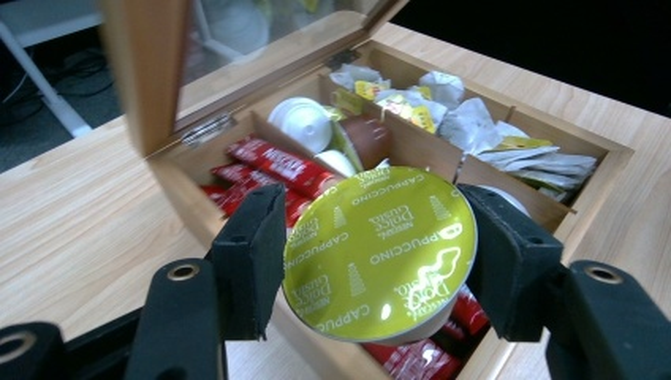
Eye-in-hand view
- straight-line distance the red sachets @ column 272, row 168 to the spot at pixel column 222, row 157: 5 centimeters
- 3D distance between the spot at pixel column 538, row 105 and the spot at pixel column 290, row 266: 40 centimeters
